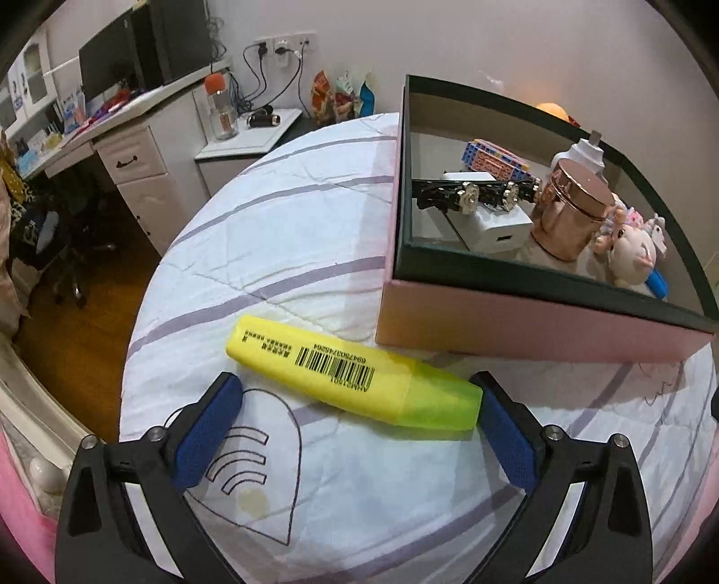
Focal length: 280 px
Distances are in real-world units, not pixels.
Between the point at (429, 205) and the point at (295, 140), what's the distance?
Just about 6.8 in.

What distance is the point at (192, 314) from the camera at?
Roughly 4.7 in.

Estimate the distance that separates the point at (216, 362) and the point at (464, 321).
I get 4.0 in.

Measure how much further back the point at (523, 177) is relative to the point at (464, 321).
By about 2.0 in.

Okay, the point at (228, 166) versus the point at (216, 362): which one's closer to the camera?
The point at (216, 362), by the look of it.

How far away does the point at (295, 140) sit from the point where this was shot?
I'd estimate 8.9 in.

Measure the point at (228, 166) to the point at (192, 314), straight line.
approx 35.3 in

Say the depth of the point at (429, 205).
Roughly 4.7 in from the viewpoint.

